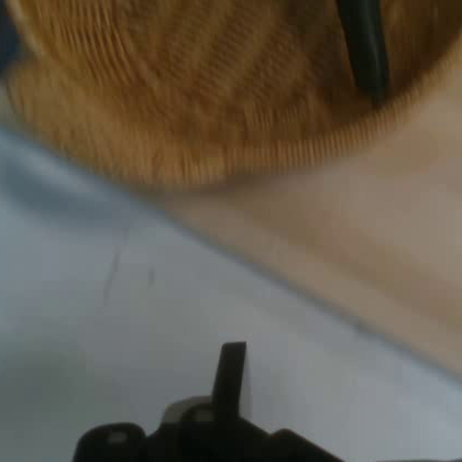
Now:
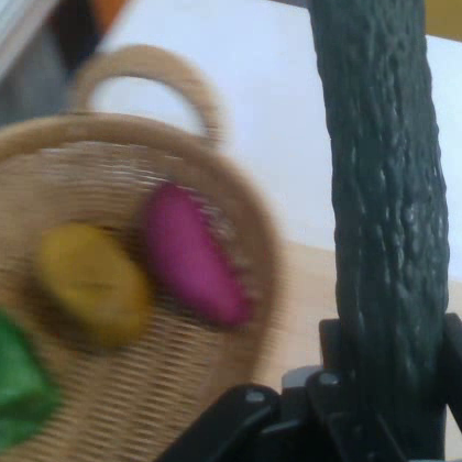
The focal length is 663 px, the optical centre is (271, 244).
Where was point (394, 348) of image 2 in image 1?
out of view
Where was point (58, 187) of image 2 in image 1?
out of view
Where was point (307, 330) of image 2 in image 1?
out of view
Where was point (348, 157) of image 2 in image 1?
out of view
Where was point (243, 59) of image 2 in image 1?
out of view
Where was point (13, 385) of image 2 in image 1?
out of view
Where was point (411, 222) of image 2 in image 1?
out of view
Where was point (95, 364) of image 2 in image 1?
out of view
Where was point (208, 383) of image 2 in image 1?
out of view
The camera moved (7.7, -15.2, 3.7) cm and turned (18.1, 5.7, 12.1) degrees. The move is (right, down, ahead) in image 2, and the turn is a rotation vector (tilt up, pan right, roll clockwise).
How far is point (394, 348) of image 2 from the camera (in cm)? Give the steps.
Same point in image 1: out of view, so can't triangulate
Estimated depth ≈ 15.6 cm
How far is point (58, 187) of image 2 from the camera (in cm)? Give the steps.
Same point in image 1: out of view, so can't triangulate
Estimated depth ≈ 47.1 cm
